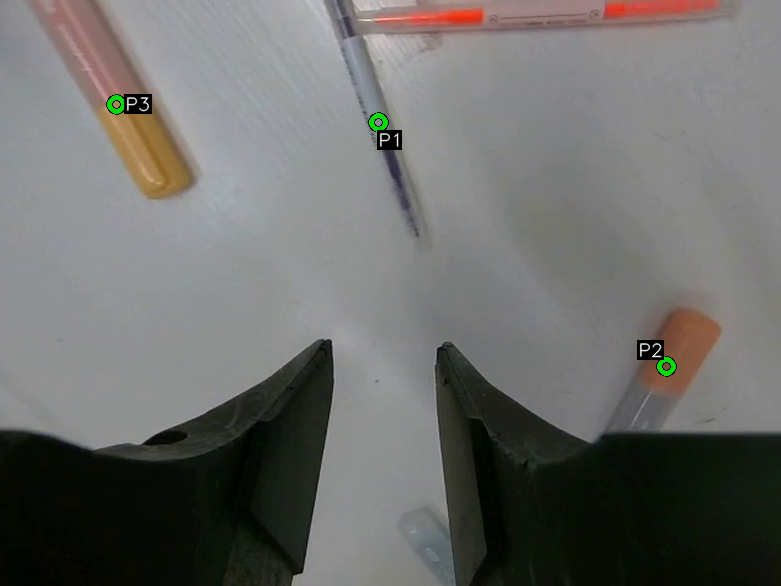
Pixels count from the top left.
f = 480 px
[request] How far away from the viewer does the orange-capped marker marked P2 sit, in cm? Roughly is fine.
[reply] That's 24 centimeters.
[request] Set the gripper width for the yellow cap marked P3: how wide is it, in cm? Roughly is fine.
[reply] About 2 centimeters.
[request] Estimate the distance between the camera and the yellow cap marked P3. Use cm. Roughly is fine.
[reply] 21 centimeters or so.
